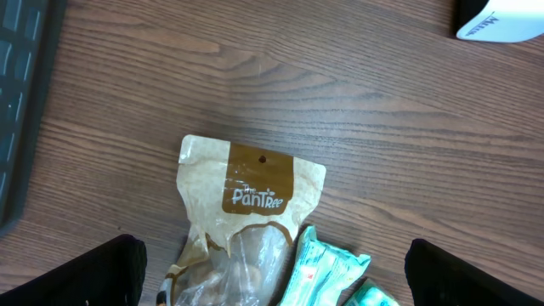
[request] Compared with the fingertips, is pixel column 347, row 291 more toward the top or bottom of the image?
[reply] Pixel column 347, row 291 is nearer the bottom of the image than the fingertips.
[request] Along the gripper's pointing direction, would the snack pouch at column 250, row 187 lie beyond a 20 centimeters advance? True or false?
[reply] False
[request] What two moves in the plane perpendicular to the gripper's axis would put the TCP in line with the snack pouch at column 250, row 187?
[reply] Move 2.0 centimeters to the left and 6.6 centimeters down.
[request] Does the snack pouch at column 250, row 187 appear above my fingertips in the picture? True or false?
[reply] True.
